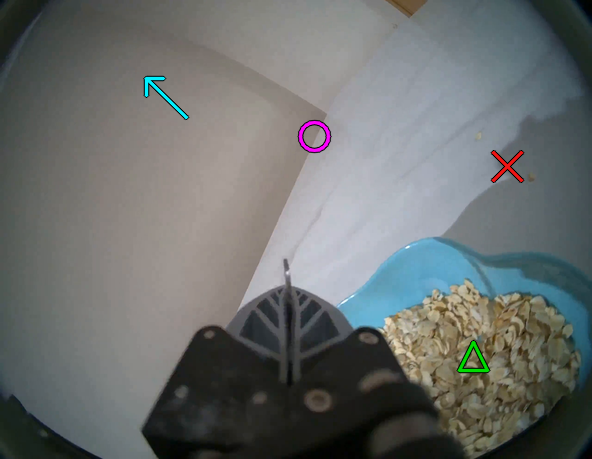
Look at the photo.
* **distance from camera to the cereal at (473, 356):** 10.1 centimetres.
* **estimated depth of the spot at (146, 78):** 79.7 centimetres.
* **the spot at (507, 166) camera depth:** 13.9 centimetres.
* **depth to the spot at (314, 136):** 102.8 centimetres.
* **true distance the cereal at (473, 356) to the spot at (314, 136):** 105.0 centimetres.
